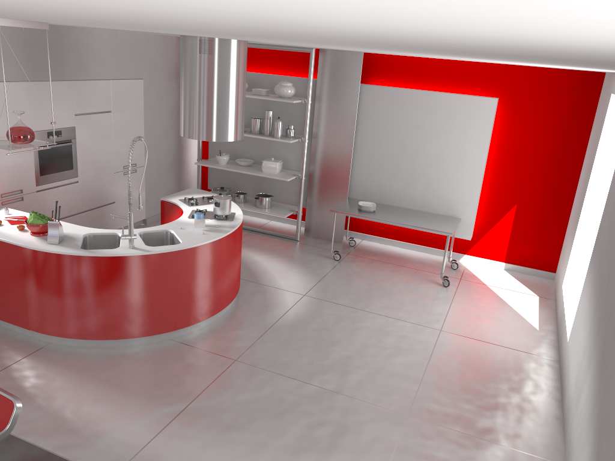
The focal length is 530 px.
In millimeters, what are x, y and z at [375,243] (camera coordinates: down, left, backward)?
(187, -979, -7717)

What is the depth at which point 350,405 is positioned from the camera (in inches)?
162

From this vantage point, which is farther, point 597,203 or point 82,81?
point 82,81

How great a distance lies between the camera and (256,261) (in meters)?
6.70

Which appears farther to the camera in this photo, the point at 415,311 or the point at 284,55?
the point at 284,55

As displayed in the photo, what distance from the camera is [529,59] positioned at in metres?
2.41

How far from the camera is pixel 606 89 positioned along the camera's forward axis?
18.8 ft

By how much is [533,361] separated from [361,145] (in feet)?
11.5

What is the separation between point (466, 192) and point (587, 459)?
4.13 meters

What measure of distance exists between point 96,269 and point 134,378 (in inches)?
36.3

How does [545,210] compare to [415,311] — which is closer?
[415,311]

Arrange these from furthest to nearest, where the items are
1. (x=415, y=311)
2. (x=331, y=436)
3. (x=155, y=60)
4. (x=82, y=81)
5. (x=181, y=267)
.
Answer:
(x=155, y=60) → (x=82, y=81) → (x=415, y=311) → (x=181, y=267) → (x=331, y=436)

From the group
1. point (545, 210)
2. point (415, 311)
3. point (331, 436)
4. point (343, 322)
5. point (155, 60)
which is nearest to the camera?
point (331, 436)

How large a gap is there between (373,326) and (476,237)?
261cm

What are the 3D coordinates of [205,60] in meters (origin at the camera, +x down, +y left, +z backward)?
(-1.57, 0.94, -4.92)

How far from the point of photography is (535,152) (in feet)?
21.7

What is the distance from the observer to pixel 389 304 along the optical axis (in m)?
5.85

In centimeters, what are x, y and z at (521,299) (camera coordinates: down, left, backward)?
(81, -251, -625)

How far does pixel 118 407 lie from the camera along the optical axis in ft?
12.7

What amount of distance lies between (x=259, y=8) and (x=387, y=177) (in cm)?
656

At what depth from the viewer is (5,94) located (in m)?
4.06

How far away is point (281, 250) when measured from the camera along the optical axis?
7.13m

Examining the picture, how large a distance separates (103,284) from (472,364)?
328 centimetres
